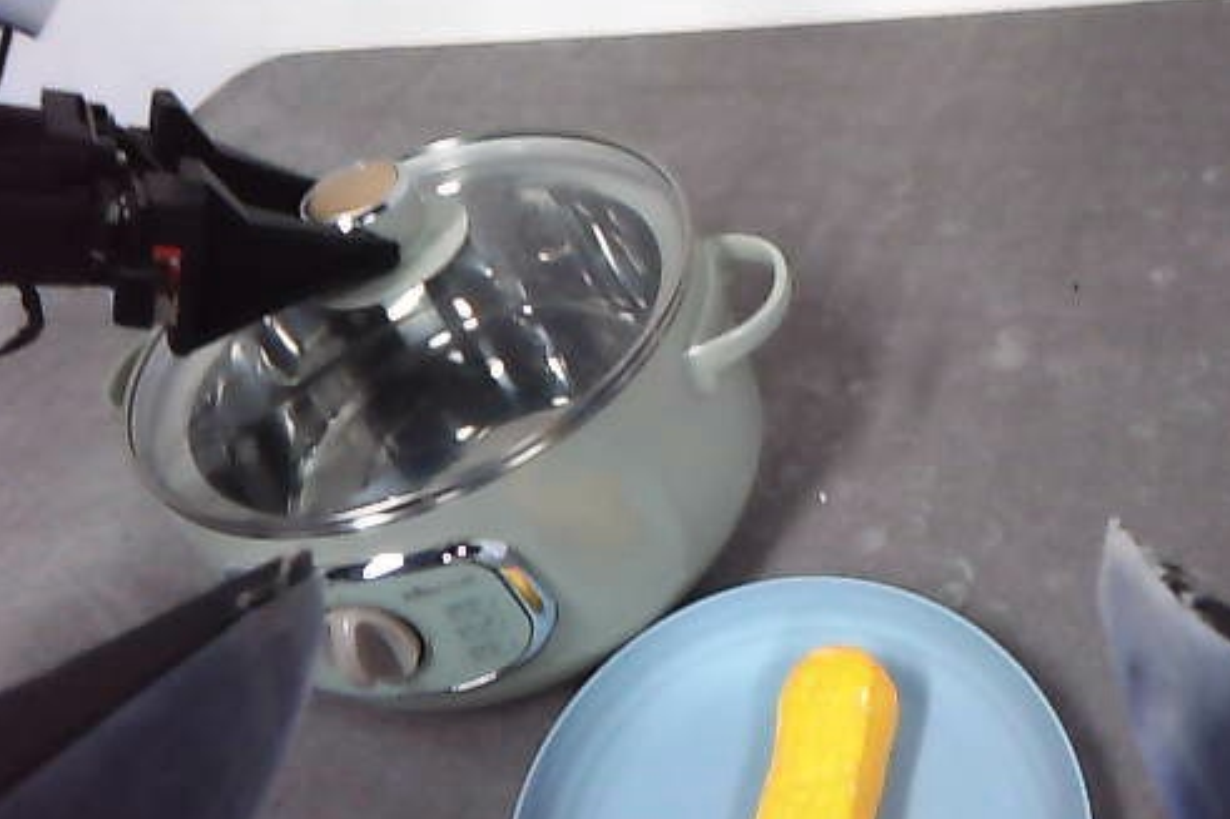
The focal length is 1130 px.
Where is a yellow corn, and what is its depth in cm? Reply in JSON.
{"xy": [837, 697], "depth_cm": 39.4}
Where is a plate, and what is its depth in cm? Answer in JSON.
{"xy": [637, 802], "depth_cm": 42.3}
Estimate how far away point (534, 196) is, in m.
0.527
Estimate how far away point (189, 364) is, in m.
0.487
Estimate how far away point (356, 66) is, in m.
0.999
